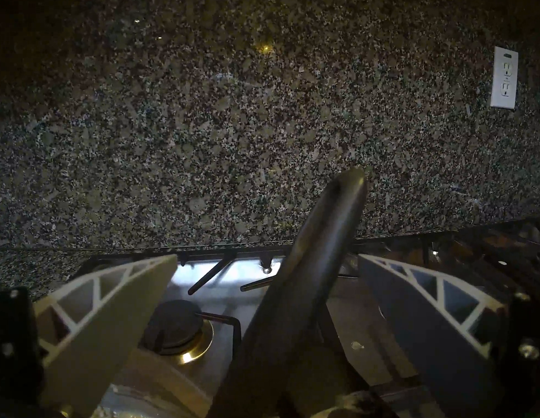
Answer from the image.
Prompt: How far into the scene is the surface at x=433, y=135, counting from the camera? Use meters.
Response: Depth: 0.440 m.

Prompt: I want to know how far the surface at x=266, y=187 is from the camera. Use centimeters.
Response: Roughly 44.3 cm.

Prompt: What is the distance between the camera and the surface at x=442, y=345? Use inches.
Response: It's roughly 2.6 in from the lens.

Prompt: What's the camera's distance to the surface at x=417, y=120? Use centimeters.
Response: The depth is 42.7 cm.

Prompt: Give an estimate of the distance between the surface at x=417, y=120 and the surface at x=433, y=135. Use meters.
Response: I'd say 0.045 m.

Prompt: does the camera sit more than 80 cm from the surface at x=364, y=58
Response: no

